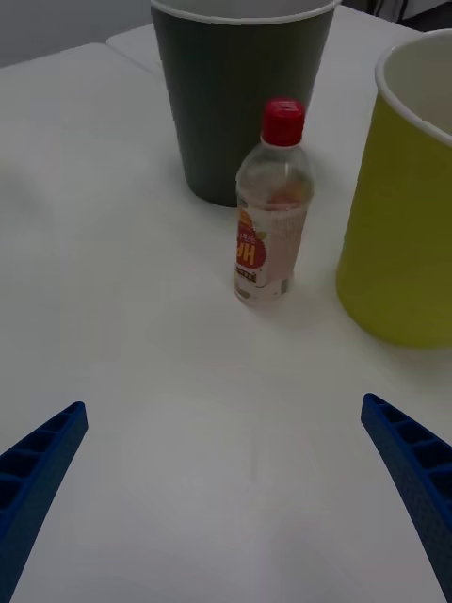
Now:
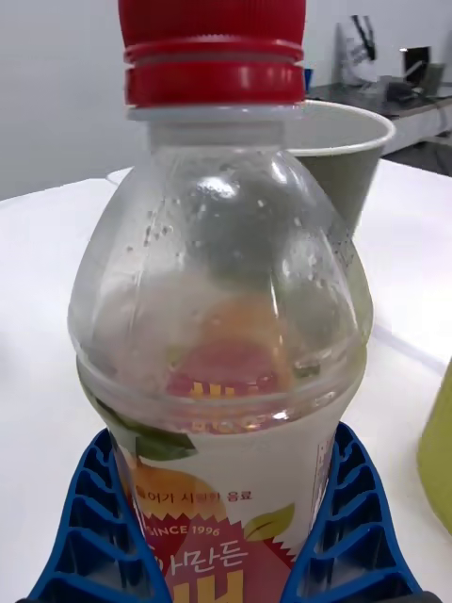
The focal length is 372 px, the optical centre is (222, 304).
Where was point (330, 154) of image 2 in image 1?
[276, 23]
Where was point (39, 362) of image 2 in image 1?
[65, 203]
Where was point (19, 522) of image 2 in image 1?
[66, 293]
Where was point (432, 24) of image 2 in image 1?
out of view
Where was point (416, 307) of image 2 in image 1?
hidden
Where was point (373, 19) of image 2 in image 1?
out of view
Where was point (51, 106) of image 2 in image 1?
out of view
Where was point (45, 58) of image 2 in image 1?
out of view
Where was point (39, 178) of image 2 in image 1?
[36, 39]
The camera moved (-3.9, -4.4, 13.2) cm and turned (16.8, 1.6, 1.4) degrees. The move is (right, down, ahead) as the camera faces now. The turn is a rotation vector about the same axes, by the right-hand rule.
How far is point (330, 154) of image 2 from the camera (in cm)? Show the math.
Same point in image 1: (276, 23)
Lens distortion: too large to triangulate
Depth ≈ 24.7 cm
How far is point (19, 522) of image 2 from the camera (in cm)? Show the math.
Same point in image 1: (66, 293)
Lens distortion: small
Without the rotation = (66, 293) rotated by (-16.8, -1.6, -1.4) degrees = (49, 409)
Parallax in y = 409 − 522 = -113 px
Pixels from centre = 409 − 304 = 105 px
Depth = (focal length × move down − pixels from centre × move ahead) / parallax = (372 × (-4.4) − 105 × 13.2) / (-113) = (-1636.8 − 1386) / (-113) = -3022.8 / (-113) = 26.8 cm
